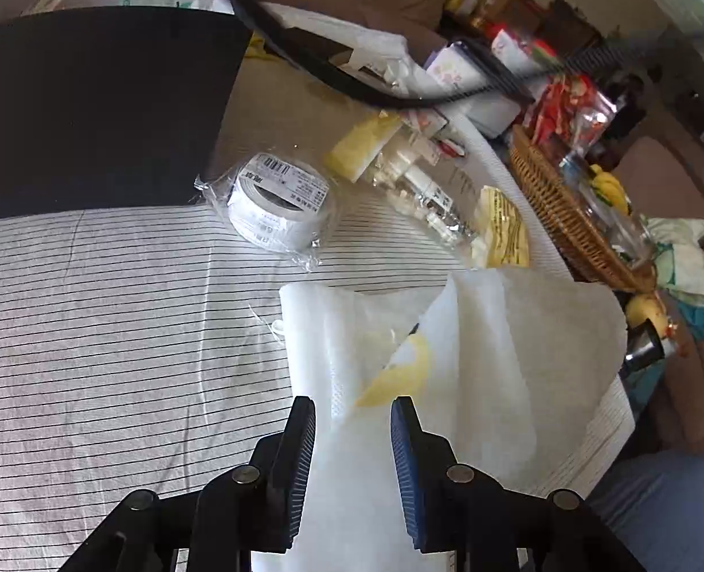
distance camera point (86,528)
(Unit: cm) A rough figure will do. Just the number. 8
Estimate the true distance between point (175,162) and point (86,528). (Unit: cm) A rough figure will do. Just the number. 17
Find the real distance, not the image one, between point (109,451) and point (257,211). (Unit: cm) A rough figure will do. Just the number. 14
